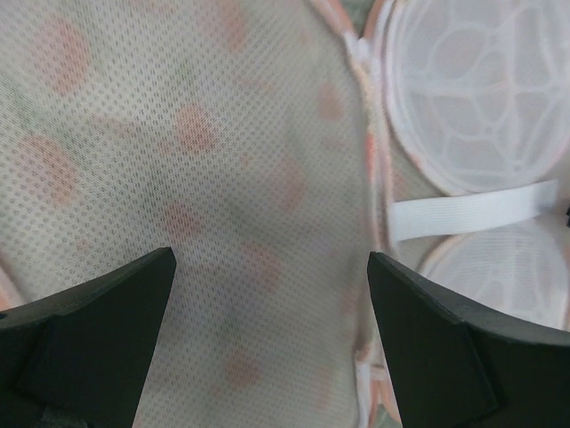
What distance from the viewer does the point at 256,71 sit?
0.169 m

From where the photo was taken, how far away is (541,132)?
244 millimetres

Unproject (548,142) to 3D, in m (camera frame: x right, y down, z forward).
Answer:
(0.187, -0.052, 0.243)

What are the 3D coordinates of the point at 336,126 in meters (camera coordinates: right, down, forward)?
(0.029, -0.049, 0.191)

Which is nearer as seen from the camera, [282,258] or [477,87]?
[282,258]

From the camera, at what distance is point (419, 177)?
8.51 inches

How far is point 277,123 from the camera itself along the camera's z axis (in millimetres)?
177

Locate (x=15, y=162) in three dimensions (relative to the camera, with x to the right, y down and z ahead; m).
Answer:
(-0.108, -0.022, 0.139)

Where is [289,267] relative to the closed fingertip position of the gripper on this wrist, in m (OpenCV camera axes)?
(0.009, 0.010, 0.039)

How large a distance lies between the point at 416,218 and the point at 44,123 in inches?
7.76

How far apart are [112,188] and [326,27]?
13.4cm

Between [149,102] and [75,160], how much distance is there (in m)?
0.040

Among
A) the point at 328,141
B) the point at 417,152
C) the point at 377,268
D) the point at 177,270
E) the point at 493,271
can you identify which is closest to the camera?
the point at 377,268

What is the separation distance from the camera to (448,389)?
0.077 metres

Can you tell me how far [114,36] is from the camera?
146 mm

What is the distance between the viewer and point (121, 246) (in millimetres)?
156

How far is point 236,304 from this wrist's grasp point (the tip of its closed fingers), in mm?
45

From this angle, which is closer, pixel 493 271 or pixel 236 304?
pixel 236 304

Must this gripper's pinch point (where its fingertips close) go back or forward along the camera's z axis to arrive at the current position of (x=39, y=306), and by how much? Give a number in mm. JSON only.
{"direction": "back", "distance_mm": 66}

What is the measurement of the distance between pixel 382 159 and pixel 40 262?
17.8cm

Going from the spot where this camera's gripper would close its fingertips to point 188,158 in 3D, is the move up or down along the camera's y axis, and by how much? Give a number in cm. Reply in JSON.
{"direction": "up", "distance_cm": 4.5}

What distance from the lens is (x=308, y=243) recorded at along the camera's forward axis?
191 mm

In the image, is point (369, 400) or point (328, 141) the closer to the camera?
point (328, 141)

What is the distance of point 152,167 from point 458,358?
5.44 inches

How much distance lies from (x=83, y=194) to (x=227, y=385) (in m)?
0.119

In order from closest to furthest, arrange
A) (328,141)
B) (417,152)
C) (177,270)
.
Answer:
1. (177,270)
2. (328,141)
3. (417,152)

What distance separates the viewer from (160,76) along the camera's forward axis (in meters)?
0.154
